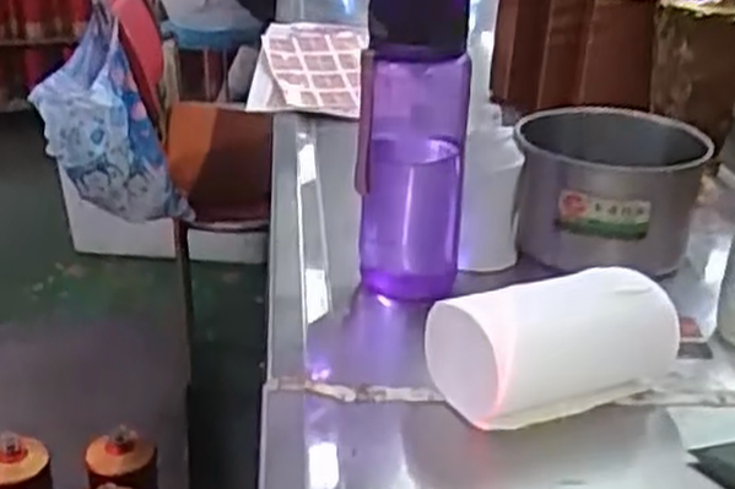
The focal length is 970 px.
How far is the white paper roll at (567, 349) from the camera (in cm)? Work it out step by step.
Endpoints: (428, 372), (678, 318)
Physical size ~ 15.2 cm
Size in pixels = sqrt((678 - 428)**2 + (372 - 318)**2) = 256 px
Depth = focal length * physical size / size in pixels = 970 * 15.2 / 256 = 57.6 cm
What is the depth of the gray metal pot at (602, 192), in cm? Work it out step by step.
Endpoints: (518, 146), (714, 146)
Physical size ~ 15.1 cm
Size in pixels = 714 - 518 = 196 px
Depth = focal length * physical size / size in pixels = 970 * 15.1 / 196 = 74.7 cm
